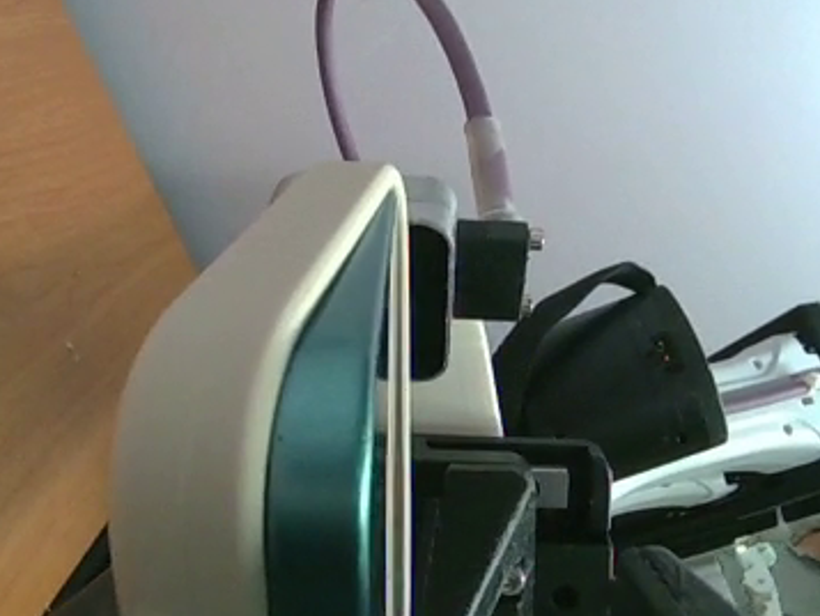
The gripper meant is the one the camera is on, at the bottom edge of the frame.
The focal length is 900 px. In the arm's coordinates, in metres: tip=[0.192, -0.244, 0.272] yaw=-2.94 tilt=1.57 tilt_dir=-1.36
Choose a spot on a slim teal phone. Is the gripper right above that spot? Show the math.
Slim teal phone: at (329, 472)
Where the gripper would land: left of the image
Gap right in the image: about -0.029 m, after correcting for the viewing angle (in raw pixels, the point is right of the landing spot)
Gap up in the image: about -0.017 m
Image right, in the arm's axes = (cos(yaw), sin(yaw)) = (cos(-2.94), sin(-2.94)) = (-0.980, -0.200)
Image up, in the arm's axes = (-sin(yaw), cos(yaw)) = (0.200, -0.980)
Move = gap right * image right + gap up * image up = -0.029 * (-0.980, -0.200) + (-0.017) * (0.200, -0.980) = (0.025, 0.022) m
Goal = tip + move = (0.192, -0.244) + (0.025, 0.022) = (0.217, -0.222) m
Distance to move = sqrt(0.025^2 + 0.022^2) = 0.033 m
Lined up (within 0.02 m)? 0.033 >= 0.02, so no
